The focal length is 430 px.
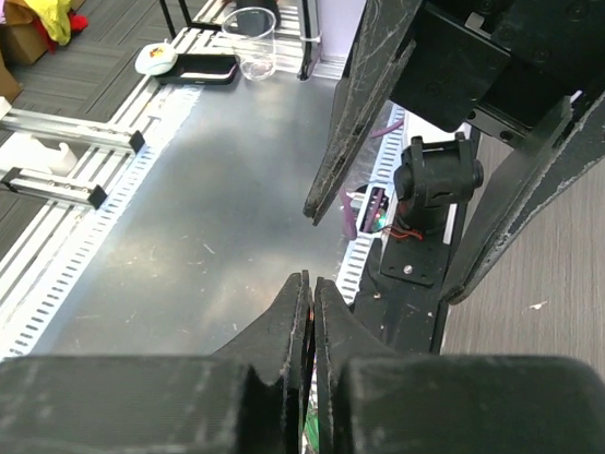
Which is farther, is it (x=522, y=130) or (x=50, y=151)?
(x=50, y=151)

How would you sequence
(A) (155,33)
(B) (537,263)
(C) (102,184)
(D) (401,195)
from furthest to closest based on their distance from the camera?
(A) (155,33) → (C) (102,184) → (B) (537,263) → (D) (401,195)

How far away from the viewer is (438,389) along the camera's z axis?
0.031 metres

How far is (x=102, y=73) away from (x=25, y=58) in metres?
0.423

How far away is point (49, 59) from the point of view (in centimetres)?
227.0

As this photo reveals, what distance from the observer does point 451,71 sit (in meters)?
0.171

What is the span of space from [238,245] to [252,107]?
0.890ft

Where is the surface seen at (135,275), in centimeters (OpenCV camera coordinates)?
(-22.1, 6.5, 57.4)

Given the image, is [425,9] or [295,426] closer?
[295,426]

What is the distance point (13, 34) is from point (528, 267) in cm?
249.0

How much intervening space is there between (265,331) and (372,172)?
55.2 centimetres

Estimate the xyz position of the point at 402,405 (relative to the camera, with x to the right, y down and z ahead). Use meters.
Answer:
(0.007, 0.013, 0.031)

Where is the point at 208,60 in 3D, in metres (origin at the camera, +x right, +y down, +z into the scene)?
(-0.174, -0.307, 0.798)

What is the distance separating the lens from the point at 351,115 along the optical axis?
14.9cm

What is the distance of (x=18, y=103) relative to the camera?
82.42 inches

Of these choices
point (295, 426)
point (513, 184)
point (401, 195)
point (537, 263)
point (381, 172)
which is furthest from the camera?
point (381, 172)

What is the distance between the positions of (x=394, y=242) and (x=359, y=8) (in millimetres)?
393

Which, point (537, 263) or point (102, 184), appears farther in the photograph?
point (102, 184)

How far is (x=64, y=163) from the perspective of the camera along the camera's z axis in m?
0.693

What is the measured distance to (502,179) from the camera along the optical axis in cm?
16.9

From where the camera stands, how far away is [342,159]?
0.498 feet

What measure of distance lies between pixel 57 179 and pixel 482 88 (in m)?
0.652

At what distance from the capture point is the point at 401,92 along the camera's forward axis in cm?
19.2
